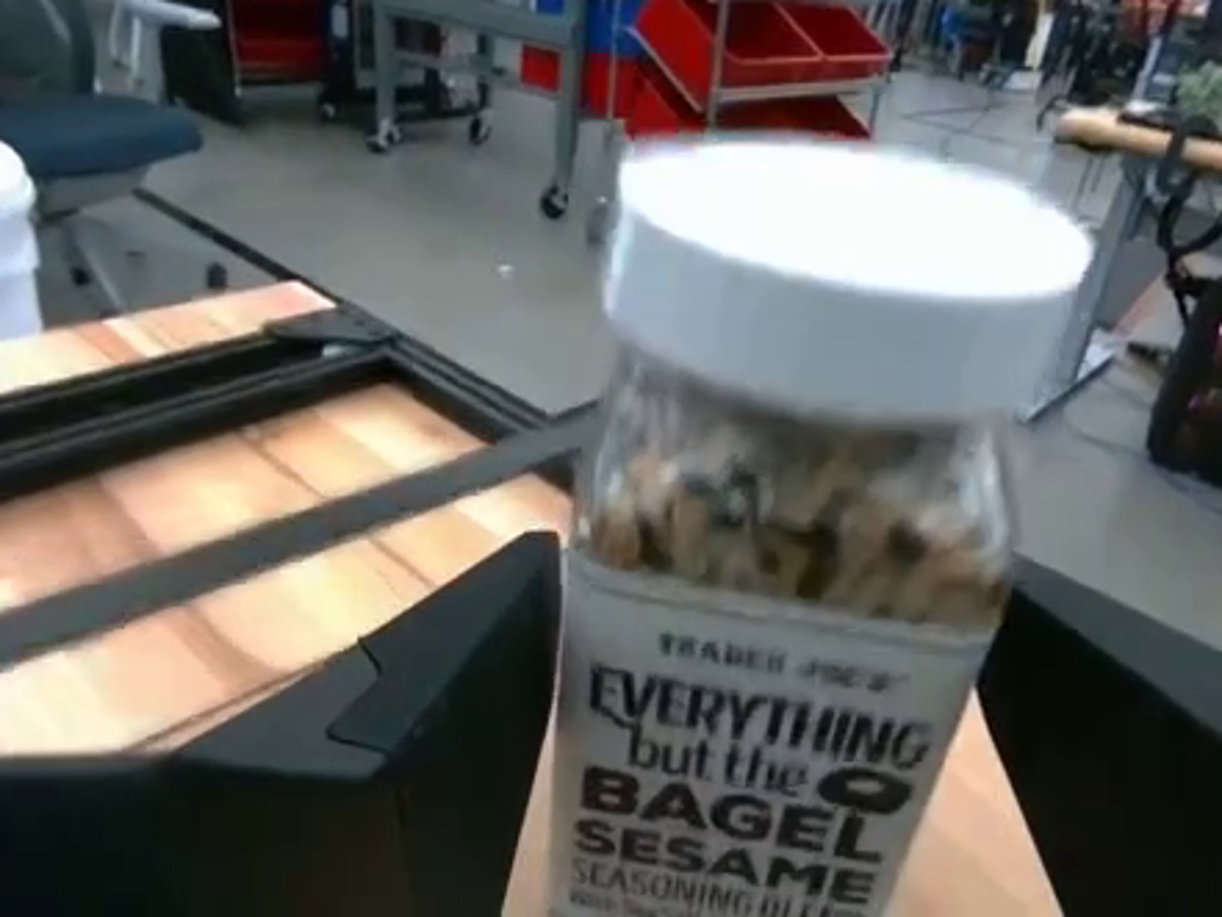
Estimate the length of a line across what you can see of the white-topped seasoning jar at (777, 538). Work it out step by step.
Actual size ~ 3.6 cm
Edge pixels: (579, 512), (1005, 570)
Size in pixels = sqrt((1005 - 579)**2 + (570 - 512)**2) = 430 px
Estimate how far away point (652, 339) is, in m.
0.070
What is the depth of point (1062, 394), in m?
2.455
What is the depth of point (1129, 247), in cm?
238.7
